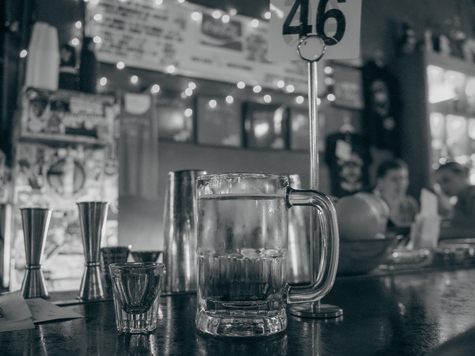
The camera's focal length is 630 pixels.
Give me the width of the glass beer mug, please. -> Approximately 127 mm.
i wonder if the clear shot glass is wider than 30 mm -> yes
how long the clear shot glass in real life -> Looks like 64 mm.
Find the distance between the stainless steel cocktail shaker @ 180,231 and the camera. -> It's 765 mm away.
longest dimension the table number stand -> around 307 mm
